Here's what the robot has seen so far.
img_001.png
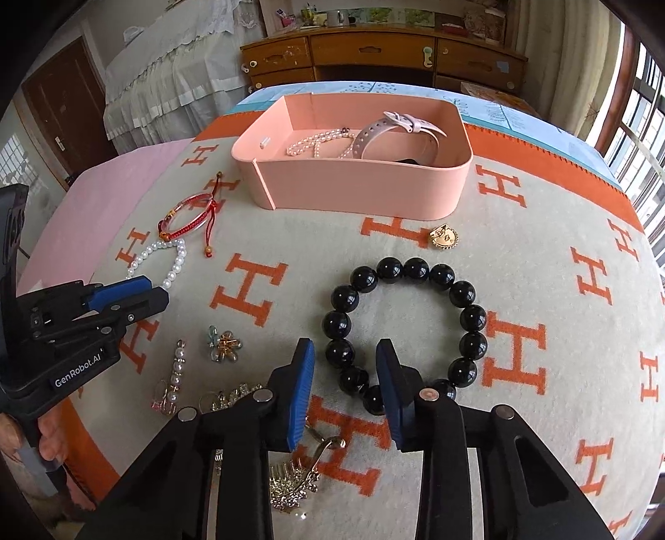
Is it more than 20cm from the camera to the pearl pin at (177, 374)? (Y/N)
N
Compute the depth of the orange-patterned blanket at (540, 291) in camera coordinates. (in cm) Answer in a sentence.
I'd estimate 13.6cm.
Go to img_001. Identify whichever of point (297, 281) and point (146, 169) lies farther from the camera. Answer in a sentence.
Point (146, 169) lies farther out.
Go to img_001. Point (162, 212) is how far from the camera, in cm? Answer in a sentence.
I'd estimate 21.9cm.
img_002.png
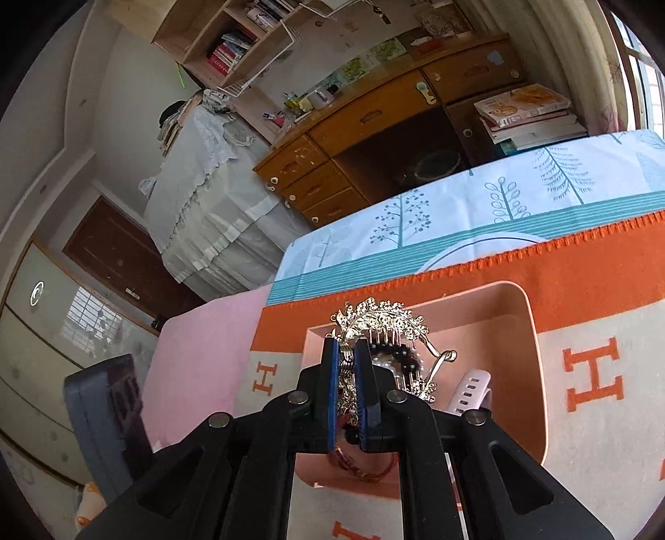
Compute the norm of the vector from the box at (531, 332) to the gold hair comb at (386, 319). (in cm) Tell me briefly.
Approximately 8.6cm.
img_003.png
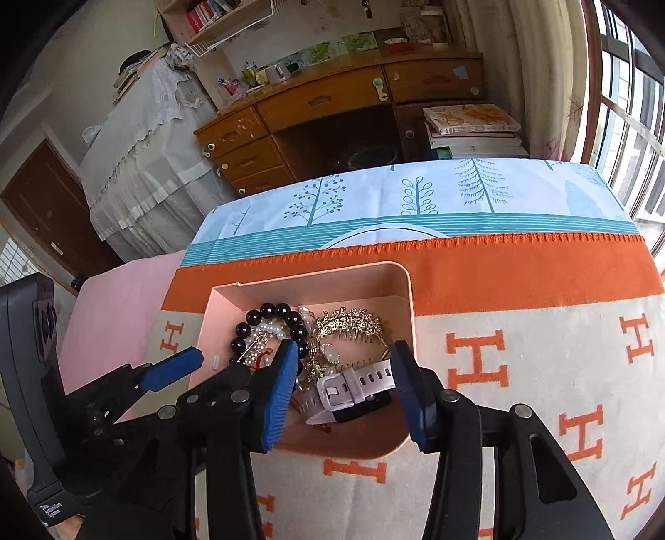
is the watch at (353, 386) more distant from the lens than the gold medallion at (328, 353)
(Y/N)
N
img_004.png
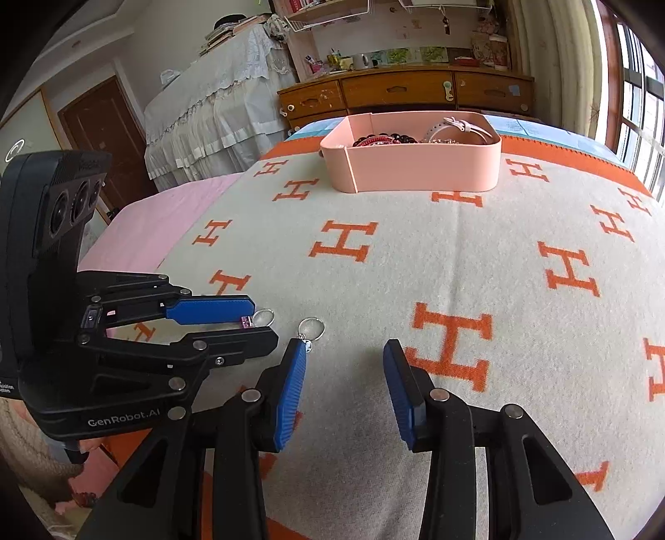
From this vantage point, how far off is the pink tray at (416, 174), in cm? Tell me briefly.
Around 20.4cm.
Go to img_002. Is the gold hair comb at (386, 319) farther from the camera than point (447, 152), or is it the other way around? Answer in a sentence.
Point (447, 152) lies farther out.
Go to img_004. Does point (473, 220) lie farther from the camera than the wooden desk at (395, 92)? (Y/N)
N
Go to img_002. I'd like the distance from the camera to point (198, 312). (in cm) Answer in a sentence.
Point (198, 312) sits about 107.9cm away.
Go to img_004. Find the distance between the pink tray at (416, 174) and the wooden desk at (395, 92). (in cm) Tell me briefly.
Close to 97.6cm.
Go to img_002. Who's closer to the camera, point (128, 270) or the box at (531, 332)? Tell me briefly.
Should be the box at (531, 332).
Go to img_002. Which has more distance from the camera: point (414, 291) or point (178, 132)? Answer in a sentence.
That's point (178, 132).
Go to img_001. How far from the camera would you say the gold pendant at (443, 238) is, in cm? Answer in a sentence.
The depth is 15.9cm.
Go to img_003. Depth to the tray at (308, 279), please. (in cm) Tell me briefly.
Estimated at 19.7cm.
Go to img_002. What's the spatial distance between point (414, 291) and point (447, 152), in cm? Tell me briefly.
108.8cm
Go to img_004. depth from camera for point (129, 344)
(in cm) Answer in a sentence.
That's 8.0cm.
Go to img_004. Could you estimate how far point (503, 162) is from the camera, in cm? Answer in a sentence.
I'd estimate 22.4cm.
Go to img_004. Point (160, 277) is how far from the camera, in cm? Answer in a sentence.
Its depth is about 13.9cm.
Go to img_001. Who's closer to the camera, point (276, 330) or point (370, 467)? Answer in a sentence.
That would be point (370, 467).
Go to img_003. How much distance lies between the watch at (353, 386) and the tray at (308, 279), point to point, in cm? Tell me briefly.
Looks like 9.6cm.
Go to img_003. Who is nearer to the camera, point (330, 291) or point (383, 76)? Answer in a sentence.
That's point (330, 291).
